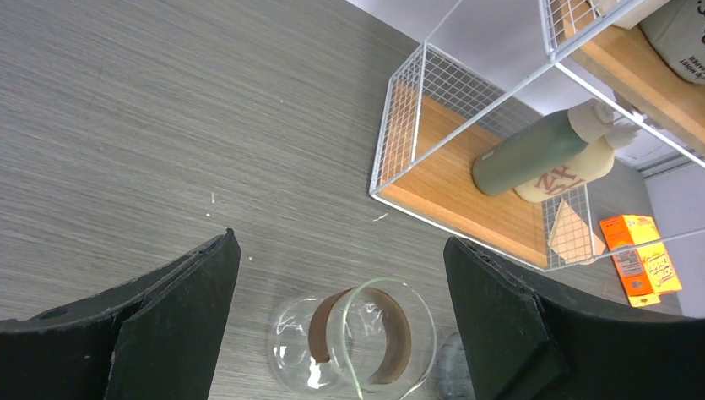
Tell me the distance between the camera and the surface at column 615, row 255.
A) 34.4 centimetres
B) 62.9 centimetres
B) 62.9 centimetres
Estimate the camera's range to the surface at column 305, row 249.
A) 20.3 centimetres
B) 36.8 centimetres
B) 36.8 centimetres
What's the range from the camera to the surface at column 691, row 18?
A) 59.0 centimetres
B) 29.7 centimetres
B) 29.7 centimetres
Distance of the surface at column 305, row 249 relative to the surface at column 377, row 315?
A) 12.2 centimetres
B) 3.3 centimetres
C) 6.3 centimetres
A) 12.2 centimetres
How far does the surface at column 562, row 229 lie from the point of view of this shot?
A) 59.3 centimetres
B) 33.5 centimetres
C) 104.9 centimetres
A) 59.3 centimetres
